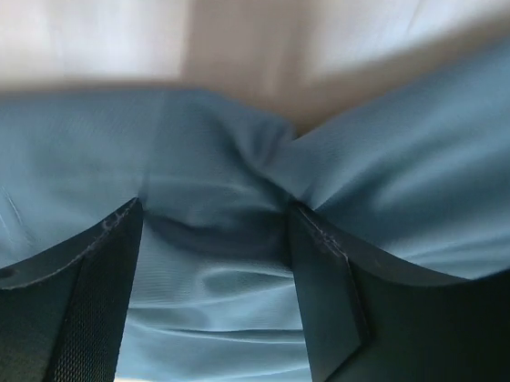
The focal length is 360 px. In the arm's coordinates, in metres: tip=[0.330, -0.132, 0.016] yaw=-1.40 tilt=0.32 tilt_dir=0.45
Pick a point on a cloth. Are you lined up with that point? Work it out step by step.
Cloth: pixel (409, 170)
Going straight down, the gripper lands at: (216, 209)
Gap right in the picture ≈ 0.068 m
Gap up in the picture ≈ 0.029 m
Picture right, in the arm's axes = (cos(yaw), sin(yaw)) = (cos(-1.40), sin(-1.40)) = (0.170, -0.985)
Picture up, in the arm's axes = (-sin(yaw), cos(yaw)) = (0.985, 0.170)
Move = gap right × picture right + gap up × picture up = 0.068 × (0.170, -0.985) + 0.029 × (0.985, 0.170) = (0.040, -0.062) m
New position = tip + move = (0.330, -0.132) + (0.040, -0.062) = (0.370, -0.194) m
Distance to move = √(0.040² + (-0.062)²) = 0.074 m
Lined up (within 0.02 m)? 0.074 ≥ 0.02, so no
